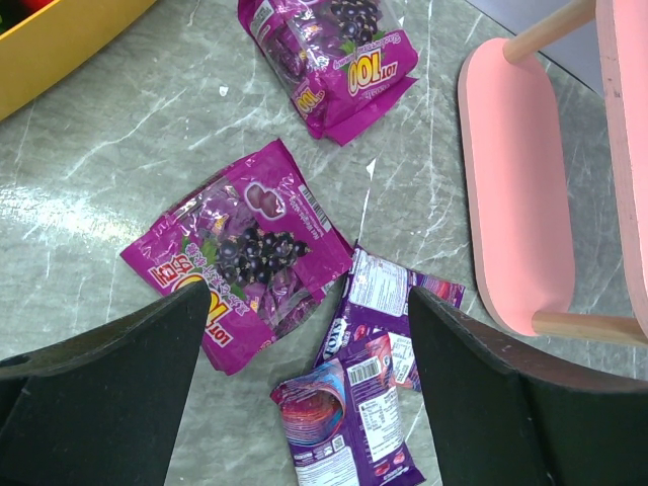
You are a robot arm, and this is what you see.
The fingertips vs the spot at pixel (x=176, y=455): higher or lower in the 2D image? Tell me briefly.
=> The fingertips are higher in the 2D image.
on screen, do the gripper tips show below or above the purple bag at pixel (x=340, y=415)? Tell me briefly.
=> The gripper tips appear above the purple bag at pixel (x=340, y=415) in the camera image.
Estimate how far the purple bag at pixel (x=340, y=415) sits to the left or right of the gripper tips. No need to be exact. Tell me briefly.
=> Looks like 23 mm right.
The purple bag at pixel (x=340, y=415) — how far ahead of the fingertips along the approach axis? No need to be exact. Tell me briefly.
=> It's 33 mm.
